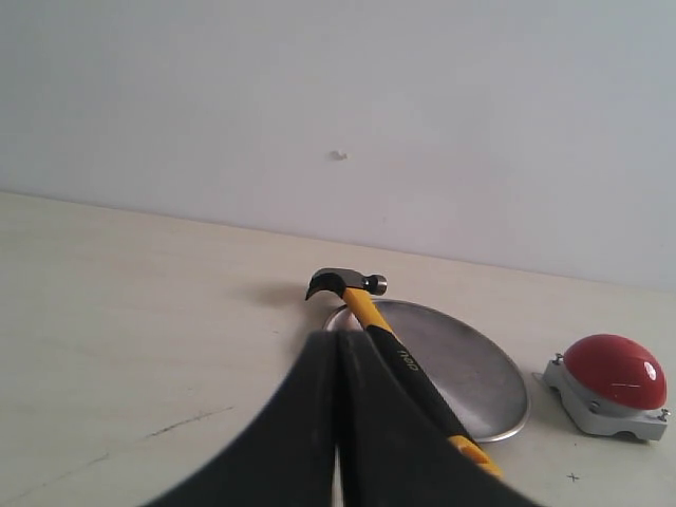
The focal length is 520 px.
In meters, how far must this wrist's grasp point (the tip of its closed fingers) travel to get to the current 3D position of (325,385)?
0.030

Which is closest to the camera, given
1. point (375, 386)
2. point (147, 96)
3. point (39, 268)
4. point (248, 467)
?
point (248, 467)

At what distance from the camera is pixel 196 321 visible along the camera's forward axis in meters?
0.492

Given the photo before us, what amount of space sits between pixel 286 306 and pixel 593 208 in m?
0.513

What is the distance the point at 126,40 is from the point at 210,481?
24.47 inches

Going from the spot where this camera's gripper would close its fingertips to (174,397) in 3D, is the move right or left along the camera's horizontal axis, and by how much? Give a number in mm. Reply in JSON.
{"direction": "left", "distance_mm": 124}

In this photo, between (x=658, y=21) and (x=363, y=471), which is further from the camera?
(x=658, y=21)

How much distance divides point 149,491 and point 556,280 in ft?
2.223

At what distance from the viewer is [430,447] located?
0.072 m

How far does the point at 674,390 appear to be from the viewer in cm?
59.2

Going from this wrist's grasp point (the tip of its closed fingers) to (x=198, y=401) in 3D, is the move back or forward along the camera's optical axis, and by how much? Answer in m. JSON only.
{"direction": "forward", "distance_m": 0.280}

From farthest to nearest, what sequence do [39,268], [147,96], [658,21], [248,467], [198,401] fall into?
[658,21]
[147,96]
[39,268]
[198,401]
[248,467]

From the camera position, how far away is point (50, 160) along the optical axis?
24.97 inches

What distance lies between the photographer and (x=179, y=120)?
63.7cm

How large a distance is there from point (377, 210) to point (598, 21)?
0.369 meters

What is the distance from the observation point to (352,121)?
67.2 cm

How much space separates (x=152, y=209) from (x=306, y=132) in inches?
8.86

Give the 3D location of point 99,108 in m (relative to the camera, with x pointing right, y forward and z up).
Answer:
(-0.278, 0.617, 0.143)

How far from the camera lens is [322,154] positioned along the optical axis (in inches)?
26.96

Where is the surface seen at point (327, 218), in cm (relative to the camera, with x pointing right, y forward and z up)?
(-1.1, 72.5, 1.7)

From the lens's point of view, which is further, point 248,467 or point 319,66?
point 319,66

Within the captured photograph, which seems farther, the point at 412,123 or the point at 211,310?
the point at 412,123

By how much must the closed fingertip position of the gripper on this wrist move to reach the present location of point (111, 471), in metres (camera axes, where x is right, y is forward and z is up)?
(-0.142, 0.209, -0.119)

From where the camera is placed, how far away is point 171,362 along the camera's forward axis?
17.00 inches

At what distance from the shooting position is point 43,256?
1.747 feet

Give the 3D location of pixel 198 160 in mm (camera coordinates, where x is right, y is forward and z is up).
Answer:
(-175, 661, 89)

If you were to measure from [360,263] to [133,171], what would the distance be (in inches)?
12.34
